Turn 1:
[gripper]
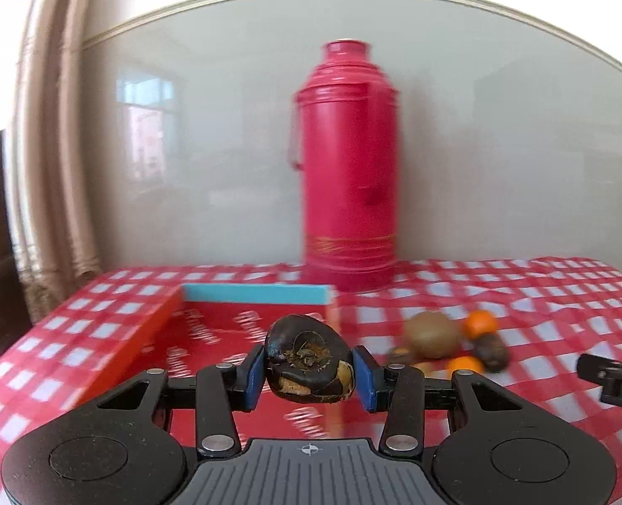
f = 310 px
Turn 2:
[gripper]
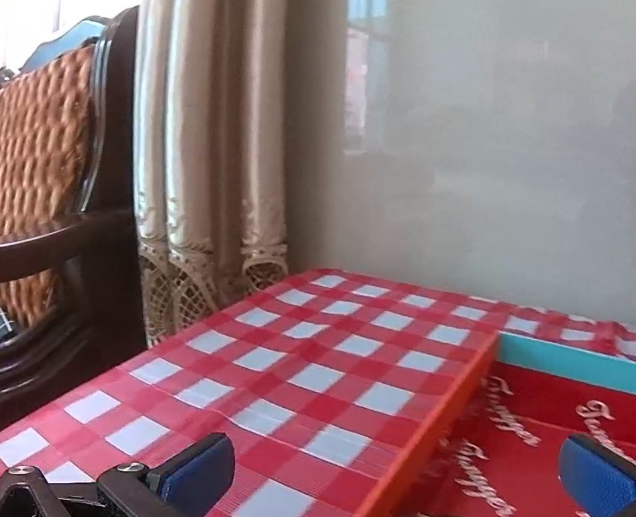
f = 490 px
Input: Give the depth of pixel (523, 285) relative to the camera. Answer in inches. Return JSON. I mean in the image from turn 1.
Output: {"value_in": 16.7}
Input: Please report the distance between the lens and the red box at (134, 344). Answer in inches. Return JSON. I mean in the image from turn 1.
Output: {"value_in": 8.9}
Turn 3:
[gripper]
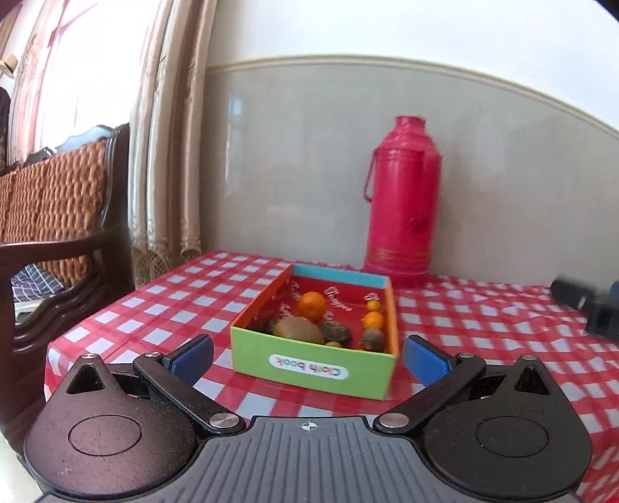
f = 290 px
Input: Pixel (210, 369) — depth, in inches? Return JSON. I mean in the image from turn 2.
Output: {"value_in": 14.6}
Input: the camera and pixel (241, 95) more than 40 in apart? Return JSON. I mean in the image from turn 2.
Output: {"value": false}
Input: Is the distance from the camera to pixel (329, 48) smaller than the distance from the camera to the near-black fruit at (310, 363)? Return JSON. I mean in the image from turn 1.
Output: {"value": false}
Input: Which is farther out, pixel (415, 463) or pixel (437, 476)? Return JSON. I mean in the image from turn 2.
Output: {"value": "pixel (437, 476)"}
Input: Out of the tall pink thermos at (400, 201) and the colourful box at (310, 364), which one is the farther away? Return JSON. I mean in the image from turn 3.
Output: {"value": "tall pink thermos"}
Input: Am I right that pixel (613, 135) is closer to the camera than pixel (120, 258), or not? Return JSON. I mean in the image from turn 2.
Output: {"value": true}
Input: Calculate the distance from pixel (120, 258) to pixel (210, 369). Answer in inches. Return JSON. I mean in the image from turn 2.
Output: {"value_in": 15.2}
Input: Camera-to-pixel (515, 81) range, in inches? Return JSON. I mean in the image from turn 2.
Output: {"value_in": 19.2}
